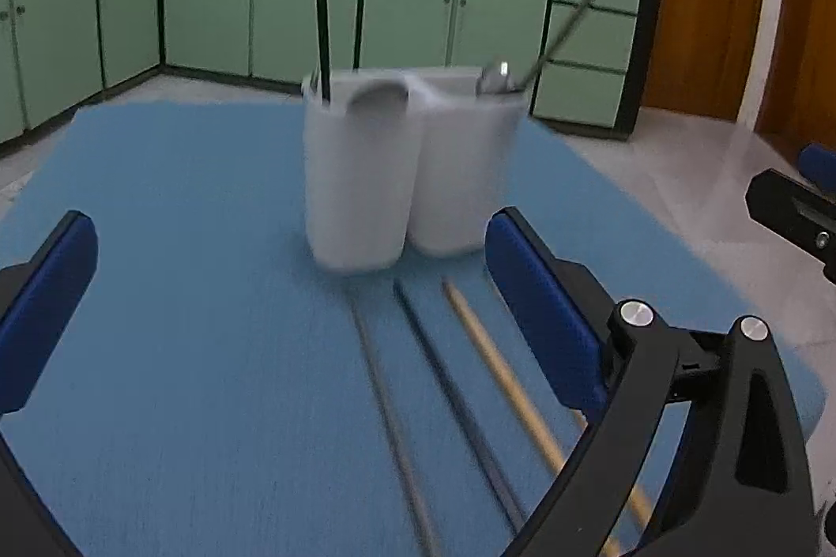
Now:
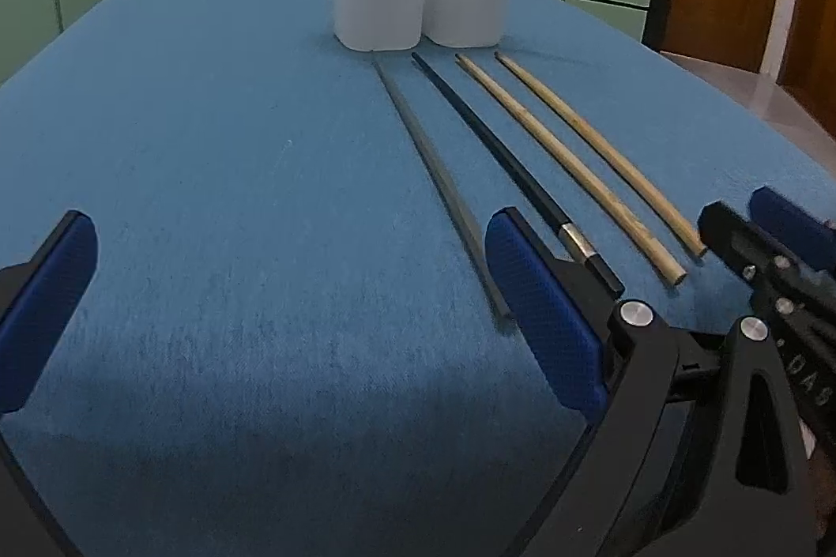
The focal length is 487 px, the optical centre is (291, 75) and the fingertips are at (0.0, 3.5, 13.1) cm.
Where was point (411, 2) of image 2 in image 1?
[395, 215]
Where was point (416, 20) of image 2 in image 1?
[399, 230]
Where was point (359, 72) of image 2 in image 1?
[333, 316]
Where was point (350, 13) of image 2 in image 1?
[325, 233]
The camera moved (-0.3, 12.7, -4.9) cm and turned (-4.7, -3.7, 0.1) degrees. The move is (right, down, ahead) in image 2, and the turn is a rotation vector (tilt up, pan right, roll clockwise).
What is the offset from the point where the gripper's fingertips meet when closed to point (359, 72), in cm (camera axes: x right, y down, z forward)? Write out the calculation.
Match in image 1: (333, 316)
Lens distortion: too large to triangulate
Depth by eye: about 32.9 cm
Right of the camera = (x - centre x) * depth / focal length = (359 - 291) * 32.9 / 487 = 4.6 cm
Down from the camera = (y - centre y) * depth / focal length = (72 - 75) * 32.9 / 487 = -0.2 cm
Offset = (right, down, depth) - fingertips = (4.6, -0.2, 32.9) - (0.0, 3.5, 13.1) = (4.6, -3.7, 19.8) cm
Would closing now pinch that exact spot? no
